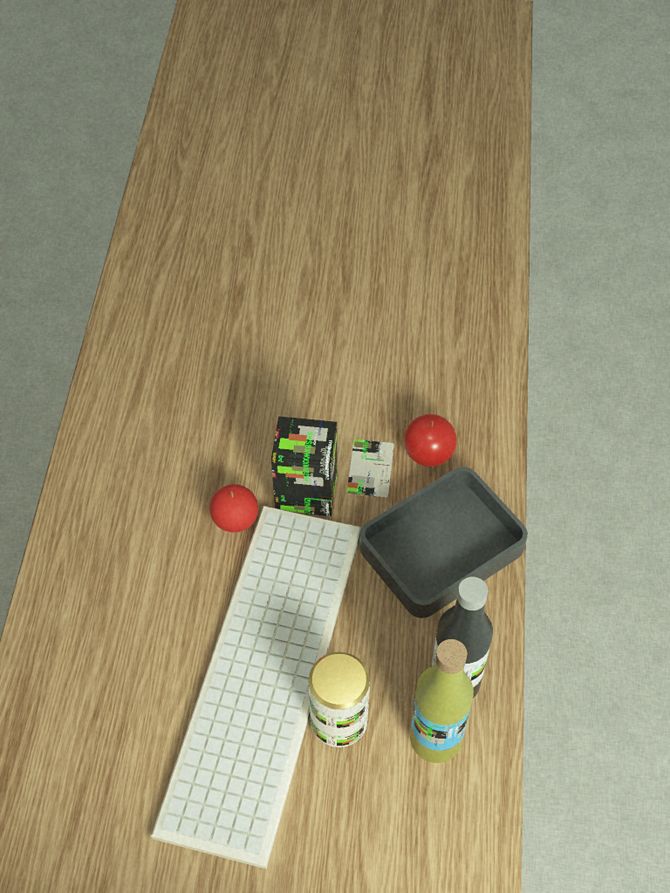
Relative to the camera, the can at (x=338, y=698) sits at a depth of 129cm.
Looking through the camera, the point at (x=280, y=296) is about 177cm away.
The 3D distance between the keyboard at (x=258, y=690) and the point at (x=120, y=385) comes to 50cm.
